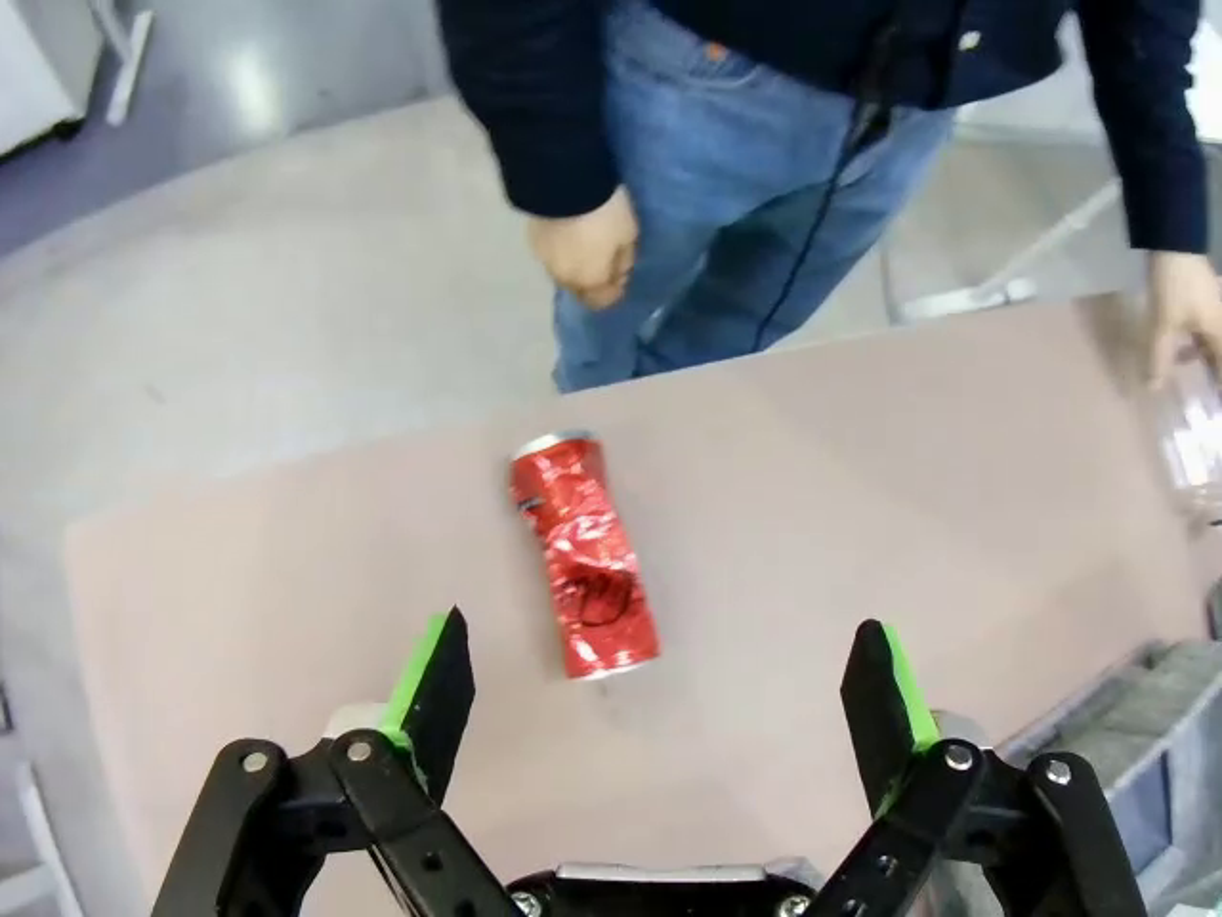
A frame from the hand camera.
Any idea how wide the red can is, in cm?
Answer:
Approximately 4.3 centimeters.
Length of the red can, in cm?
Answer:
Approximately 12.7 centimeters.
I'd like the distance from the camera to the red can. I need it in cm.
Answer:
Approximately 35.7 centimeters.
